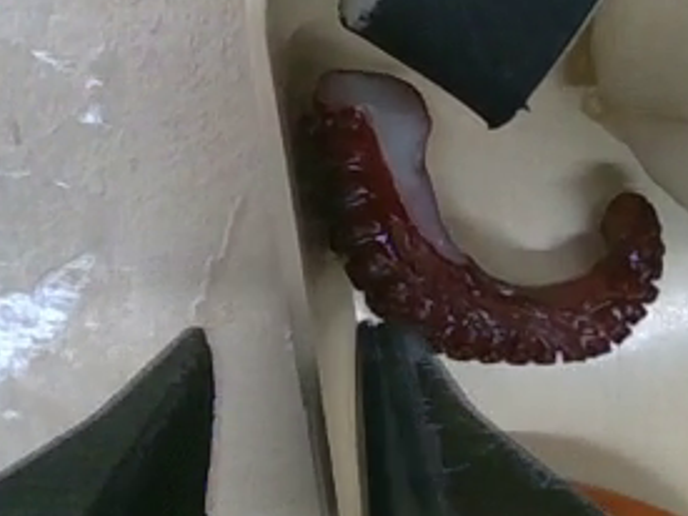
Find the red tentacle. Give the pixel, then the depth in centimetres. -> x=479, y=286, 15 centimeters
If I'm looking through this camera, how far away is point x=354, y=499? No need to be exact. Reply in plain English. -> The z-distance from the camera to point x=354, y=499 is 19 centimeters.
I want to know how far point x=611, y=3 is from the camera. No need to be exact. Reply in plain English. -> In camera coordinates, point x=611, y=3 has a depth of 12 centimeters.
